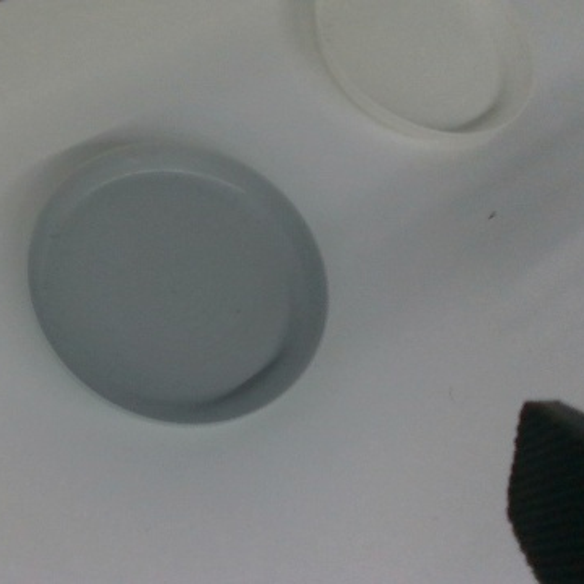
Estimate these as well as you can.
Is the breadth of the grey bowl @ 177,279 smaller than 300mm?
a. No
b. Yes
=> b
What's farther from the viewpoint: the grey bowl @ 177,279 or the white bowl @ 417,59?
a. the white bowl
b. the grey bowl
=> a
